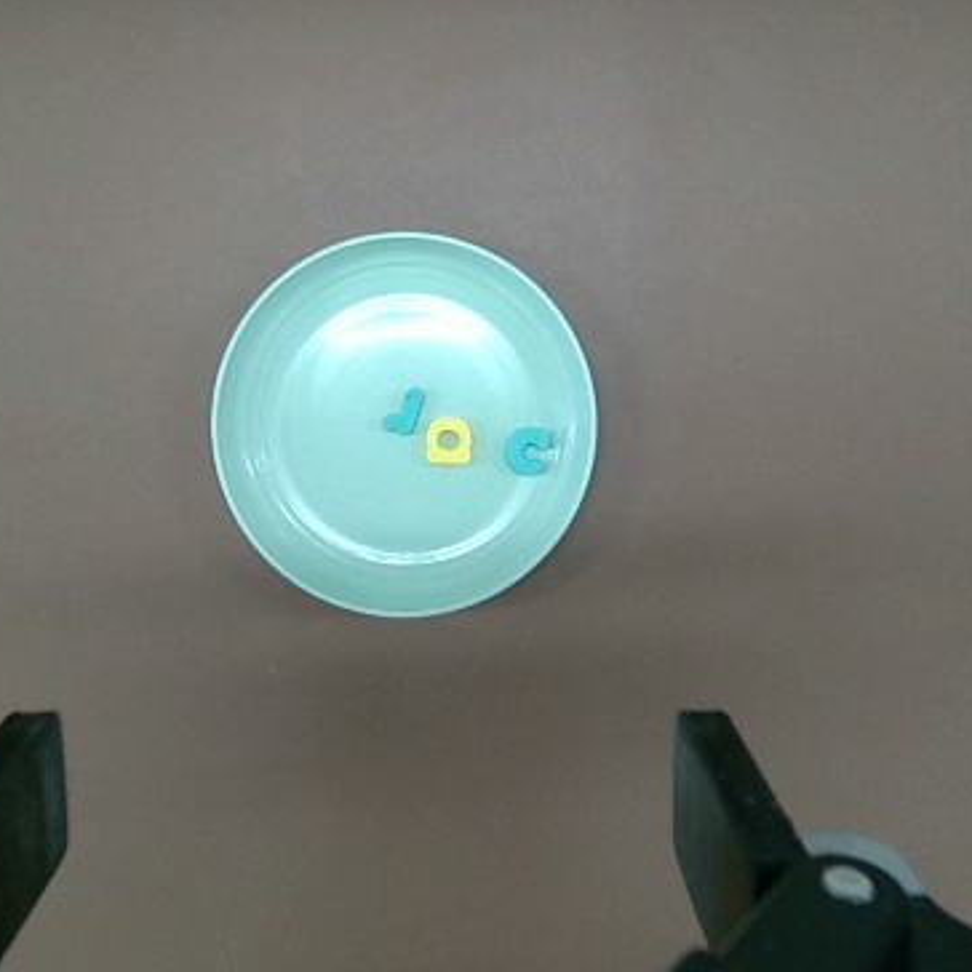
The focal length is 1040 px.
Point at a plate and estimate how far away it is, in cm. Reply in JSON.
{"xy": [404, 409], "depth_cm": 54.7}
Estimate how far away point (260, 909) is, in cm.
55.1
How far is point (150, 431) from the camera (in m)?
0.559
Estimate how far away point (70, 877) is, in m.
0.555
